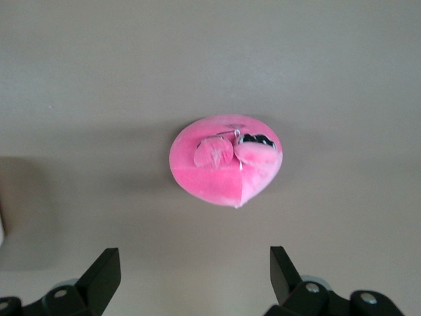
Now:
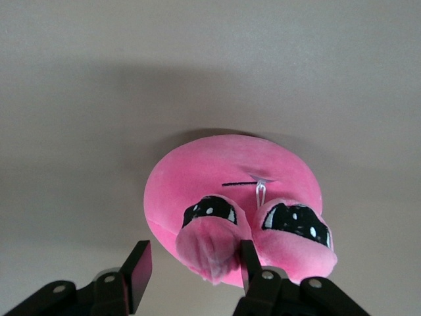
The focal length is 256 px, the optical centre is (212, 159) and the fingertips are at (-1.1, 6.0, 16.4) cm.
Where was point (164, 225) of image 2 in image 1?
[185, 166]
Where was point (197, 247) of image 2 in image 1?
[205, 151]
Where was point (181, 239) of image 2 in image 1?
[195, 153]
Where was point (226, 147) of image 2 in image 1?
[216, 118]
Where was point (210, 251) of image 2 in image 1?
[212, 149]
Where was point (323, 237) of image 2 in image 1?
[270, 144]
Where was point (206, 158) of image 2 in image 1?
[204, 124]
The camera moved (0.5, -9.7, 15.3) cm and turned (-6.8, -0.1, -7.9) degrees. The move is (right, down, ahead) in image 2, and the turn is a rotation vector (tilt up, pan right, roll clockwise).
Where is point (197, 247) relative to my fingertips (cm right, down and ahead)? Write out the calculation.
Match in image 1: (205, 151)
Lens distortion: small
Corrected for the turn = (205, 151) rotated by (6.8, 0.1, 7.9) degrees = (209, 120)
Disparity in y = 120 - 247 = -127 px
Pixels from centre = 120 - 159 = -39 px
Depth = (focal length × move down - pixels from centre × move ahead) / disparity = (256 × (-9.7) - (-39) × 15.3) / (-127) = (-2483.2 - (-596.7)) / (-127) = -1886.5 / (-127) = 14.9 cm
Right of the camera = (x - centre x) × depth / focal length = (197 - 212) × 14.9 / 256 = -0.9 cm
Down from the camera = (y - centre y) × depth / focal length = (247 - 159) × 14.9 / 256 = 5.1 cm
From the fingertips = (right, down, depth) - fingertips = (-0.9, 5.1, 14.9) - (-1.1, 6.0, 16.4) = (0.2, -0.9, -1.5) cm
If I closed now, would that point be between the fingertips? maybe
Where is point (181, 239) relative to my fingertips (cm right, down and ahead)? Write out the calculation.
Match in image 1: (195, 153)
Lens distortion: small
Corrected for the turn = (195, 153) rotated by (6.8, 0.1, 7.9) degrees = (198, 120)
Disparity in y = 120 - 239 = -119 px
Pixels from centre = 120 - 159 = -39 px
Depth = (focal length × move down - pixels from centre × move ahead) / disparity = (256 × (-9.7) - (-39) × 15.3) / (-119) = (-2483.2 - (-596.7)) / (-119) = -1886.5 / (-119) = 15.9 cm
Right of the camera = (x - centre x) × depth / focal length = (181 - 212) × 15.9 / 256 = -1.9 cm
Down from the camera = (y - centre y) × depth / focal length = (239 - 159) × 15.9 / 256 = 5.0 cm
From the fingertips = (right, down, depth) - fingertips = (-1.9, 5.0, 15.9) - (-1.1, 6.0, 16.4) = (-0.8, -1.0, -0.5) cm
If I closed now, would that point be between the fingertips? maybe
